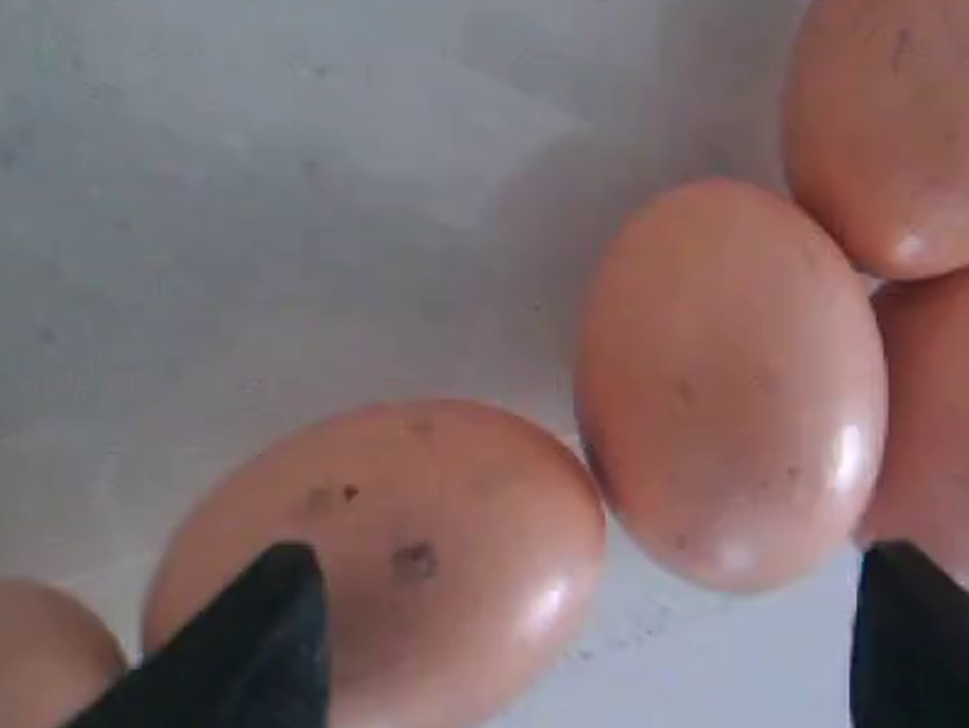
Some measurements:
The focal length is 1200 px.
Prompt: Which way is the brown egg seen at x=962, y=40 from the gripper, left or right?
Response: Right

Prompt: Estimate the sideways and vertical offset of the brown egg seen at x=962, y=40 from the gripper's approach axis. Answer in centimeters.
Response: Right: 4.5 cm, up: 5.1 cm

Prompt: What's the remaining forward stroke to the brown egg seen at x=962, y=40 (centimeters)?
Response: Around 5.0 cm

